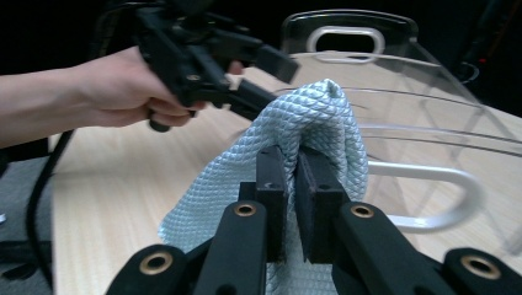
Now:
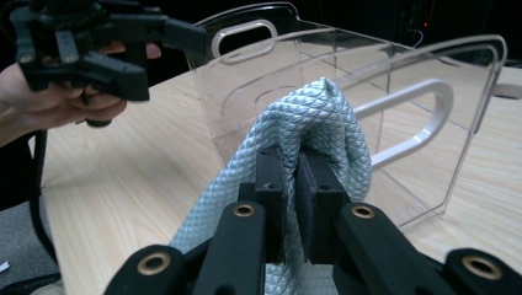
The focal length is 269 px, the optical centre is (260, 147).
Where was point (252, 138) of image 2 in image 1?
moved
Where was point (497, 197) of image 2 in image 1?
out of view
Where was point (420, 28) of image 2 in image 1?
[475, 63]
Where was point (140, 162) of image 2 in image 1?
[178, 186]
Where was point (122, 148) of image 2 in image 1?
[156, 156]
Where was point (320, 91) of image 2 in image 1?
moved
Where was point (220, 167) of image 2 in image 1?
hidden
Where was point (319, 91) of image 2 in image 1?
moved
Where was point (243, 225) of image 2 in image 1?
on the gripper
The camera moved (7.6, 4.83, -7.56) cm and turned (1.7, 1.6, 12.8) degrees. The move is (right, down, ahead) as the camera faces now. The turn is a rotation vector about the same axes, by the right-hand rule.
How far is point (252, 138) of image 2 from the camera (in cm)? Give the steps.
Same point in image 1: it moved, so can't triangulate
Depth ~ 9.5 cm
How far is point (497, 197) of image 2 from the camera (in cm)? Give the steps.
Same point in image 1: out of view, so can't triangulate
Depth ~ 22.5 cm
